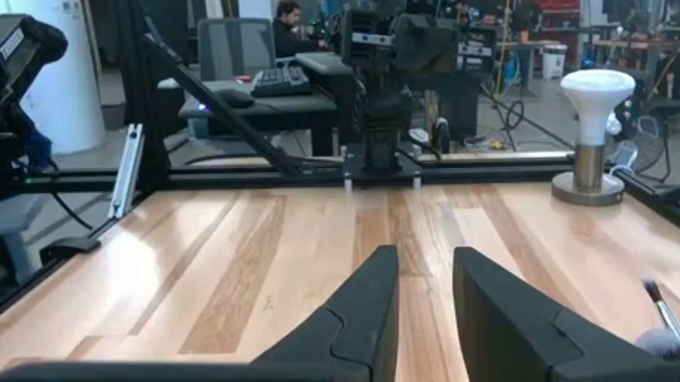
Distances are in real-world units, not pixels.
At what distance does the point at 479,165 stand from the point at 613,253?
0.306m

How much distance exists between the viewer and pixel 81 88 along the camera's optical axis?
12.560 ft

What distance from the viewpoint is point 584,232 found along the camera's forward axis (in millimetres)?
556

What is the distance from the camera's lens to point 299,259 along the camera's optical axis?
53.0 centimetres

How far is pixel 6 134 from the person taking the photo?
757 mm

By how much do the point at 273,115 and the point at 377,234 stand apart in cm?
59.7

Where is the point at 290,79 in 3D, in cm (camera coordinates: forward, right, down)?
(126.4, -12.5, -29.1)

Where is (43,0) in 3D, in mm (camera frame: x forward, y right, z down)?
(3626, -2139, -1385)

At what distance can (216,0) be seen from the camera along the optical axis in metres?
4.076

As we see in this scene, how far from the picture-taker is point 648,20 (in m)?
3.605

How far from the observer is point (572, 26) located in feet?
12.561

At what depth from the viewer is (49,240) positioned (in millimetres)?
616

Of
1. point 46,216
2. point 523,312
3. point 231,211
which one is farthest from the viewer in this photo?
point 46,216

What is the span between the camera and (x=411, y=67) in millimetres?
545

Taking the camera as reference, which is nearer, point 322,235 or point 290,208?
point 322,235

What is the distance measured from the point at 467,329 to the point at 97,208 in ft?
2.388

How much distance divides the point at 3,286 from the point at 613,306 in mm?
606

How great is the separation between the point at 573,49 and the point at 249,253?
409.6 cm

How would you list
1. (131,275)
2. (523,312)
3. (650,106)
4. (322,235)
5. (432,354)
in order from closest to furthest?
1. (523,312)
2. (432,354)
3. (131,275)
4. (322,235)
5. (650,106)

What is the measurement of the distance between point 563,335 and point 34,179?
89.1 cm

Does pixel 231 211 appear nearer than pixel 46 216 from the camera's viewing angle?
Yes

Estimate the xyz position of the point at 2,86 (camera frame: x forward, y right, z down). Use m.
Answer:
(0.725, -0.483, -0.150)

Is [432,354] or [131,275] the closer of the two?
[432,354]
